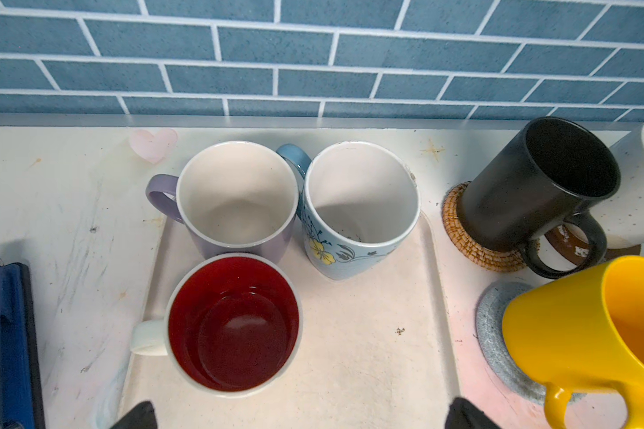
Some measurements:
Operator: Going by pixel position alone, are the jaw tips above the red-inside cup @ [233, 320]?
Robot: no
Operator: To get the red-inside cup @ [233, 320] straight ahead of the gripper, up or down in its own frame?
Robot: down
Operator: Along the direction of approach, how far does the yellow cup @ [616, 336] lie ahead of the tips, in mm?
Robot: 74 millimeters
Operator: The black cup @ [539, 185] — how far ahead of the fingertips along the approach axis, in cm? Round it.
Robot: 17 centimeters
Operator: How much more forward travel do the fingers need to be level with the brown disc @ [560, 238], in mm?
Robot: 227 millimeters
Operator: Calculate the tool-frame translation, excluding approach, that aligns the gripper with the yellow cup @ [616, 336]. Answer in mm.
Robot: right 196 millimeters and down 42 millimeters
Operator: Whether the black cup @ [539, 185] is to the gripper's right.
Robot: yes
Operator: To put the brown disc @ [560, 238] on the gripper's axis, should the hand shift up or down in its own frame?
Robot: down
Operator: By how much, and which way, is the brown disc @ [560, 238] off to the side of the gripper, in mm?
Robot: right 290 millimeters
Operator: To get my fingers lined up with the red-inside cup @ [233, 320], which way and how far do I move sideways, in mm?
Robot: left 56 millimeters
